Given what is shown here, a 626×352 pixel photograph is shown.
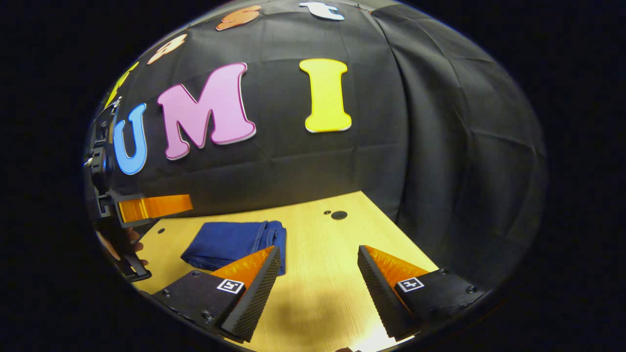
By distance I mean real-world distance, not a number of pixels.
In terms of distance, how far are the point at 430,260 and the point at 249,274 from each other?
0.380 meters

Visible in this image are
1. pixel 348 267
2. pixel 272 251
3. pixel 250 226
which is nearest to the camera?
pixel 272 251

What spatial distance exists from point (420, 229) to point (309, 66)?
889mm

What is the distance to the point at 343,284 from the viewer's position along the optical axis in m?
0.257

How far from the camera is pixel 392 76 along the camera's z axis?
1.471 ft

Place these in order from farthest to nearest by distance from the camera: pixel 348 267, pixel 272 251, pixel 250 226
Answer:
pixel 250 226 > pixel 348 267 > pixel 272 251

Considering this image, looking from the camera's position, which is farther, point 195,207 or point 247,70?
point 195,207

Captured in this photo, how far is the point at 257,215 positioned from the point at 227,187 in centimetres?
17.4

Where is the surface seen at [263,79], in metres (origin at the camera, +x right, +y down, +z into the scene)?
(-0.159, -0.357, 0.377)

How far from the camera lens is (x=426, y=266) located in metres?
0.230

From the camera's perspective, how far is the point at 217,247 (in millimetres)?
367

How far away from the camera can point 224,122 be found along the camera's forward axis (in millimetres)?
411

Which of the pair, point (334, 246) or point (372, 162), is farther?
point (372, 162)

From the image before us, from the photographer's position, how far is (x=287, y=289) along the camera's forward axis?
0.845 ft

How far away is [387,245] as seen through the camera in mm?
339

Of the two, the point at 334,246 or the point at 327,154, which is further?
the point at 327,154

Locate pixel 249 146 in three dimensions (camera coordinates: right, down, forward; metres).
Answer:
(-0.211, -0.125, 0.473)

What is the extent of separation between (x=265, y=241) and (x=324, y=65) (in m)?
0.658

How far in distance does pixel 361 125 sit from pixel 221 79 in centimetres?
52.0

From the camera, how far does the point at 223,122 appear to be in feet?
1.342

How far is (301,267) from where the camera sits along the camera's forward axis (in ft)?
1.059

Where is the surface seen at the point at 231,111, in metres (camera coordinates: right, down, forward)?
(-0.259, -0.245, 0.400)
